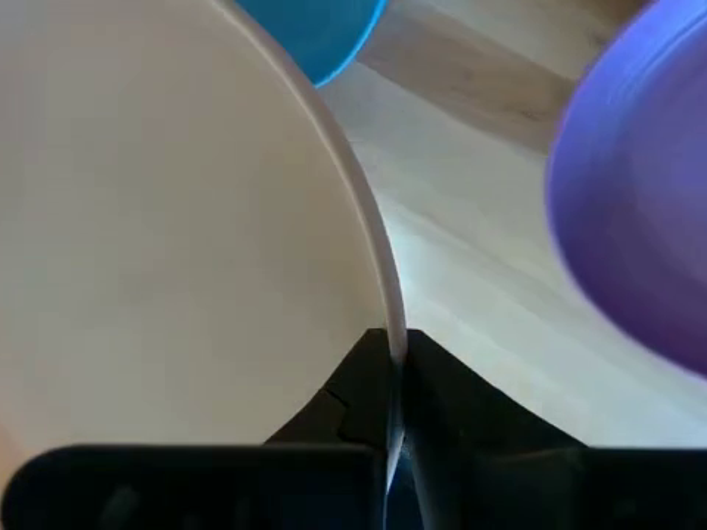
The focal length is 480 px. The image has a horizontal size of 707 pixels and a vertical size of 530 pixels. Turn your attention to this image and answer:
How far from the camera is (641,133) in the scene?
0.196 metres

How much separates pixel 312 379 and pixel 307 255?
0.033 m

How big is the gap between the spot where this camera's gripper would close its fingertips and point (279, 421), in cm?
4.5

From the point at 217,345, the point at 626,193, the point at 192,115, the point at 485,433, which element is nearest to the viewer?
the point at 485,433

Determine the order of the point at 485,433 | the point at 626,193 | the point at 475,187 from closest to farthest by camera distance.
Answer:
the point at 485,433 → the point at 626,193 → the point at 475,187

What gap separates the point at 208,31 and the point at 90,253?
0.264 ft

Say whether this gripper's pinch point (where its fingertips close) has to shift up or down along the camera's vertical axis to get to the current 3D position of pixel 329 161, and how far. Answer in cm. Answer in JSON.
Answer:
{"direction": "up", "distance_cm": 4.1}

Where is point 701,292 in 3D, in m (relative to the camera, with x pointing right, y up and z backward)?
(0.163, -0.013, -0.219)

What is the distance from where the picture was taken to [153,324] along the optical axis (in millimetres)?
145

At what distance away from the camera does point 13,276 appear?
0.157m

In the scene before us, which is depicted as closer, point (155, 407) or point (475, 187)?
point (155, 407)

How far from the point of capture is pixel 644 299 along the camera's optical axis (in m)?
0.229

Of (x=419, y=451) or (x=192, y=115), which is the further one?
(x=192, y=115)

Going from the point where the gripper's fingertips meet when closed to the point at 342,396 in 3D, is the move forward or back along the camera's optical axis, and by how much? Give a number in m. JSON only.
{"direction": "back", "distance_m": 0.037}

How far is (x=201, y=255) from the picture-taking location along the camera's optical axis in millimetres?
131

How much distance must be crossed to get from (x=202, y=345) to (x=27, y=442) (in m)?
0.084

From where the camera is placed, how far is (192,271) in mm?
134

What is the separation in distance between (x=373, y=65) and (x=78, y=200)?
0.172 metres

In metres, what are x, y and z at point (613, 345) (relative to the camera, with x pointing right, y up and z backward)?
(0.153, -0.047, -0.278)

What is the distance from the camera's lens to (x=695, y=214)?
0.206 meters

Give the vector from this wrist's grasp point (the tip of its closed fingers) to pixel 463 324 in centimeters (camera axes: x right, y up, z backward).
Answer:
(6.8, -2.3, -23.2)

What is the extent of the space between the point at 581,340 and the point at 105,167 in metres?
0.271

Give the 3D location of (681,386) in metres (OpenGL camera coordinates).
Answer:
(0.187, -0.069, -0.268)

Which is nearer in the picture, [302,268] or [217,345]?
[302,268]

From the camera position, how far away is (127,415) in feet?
0.505

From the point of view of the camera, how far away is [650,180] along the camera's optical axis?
207mm

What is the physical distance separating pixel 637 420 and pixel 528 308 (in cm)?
10.4
